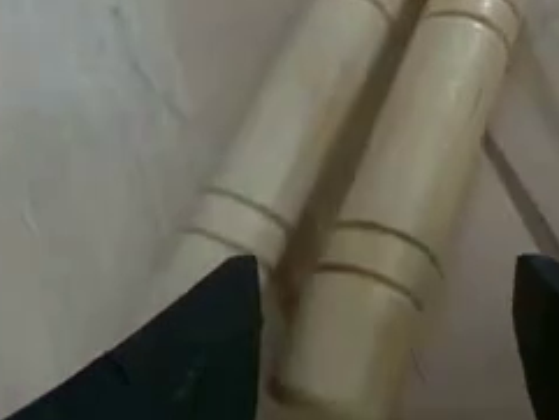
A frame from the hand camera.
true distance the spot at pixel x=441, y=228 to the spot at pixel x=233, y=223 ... 3 cm.
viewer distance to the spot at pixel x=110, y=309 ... 13 cm.
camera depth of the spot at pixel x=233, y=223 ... 12 cm.
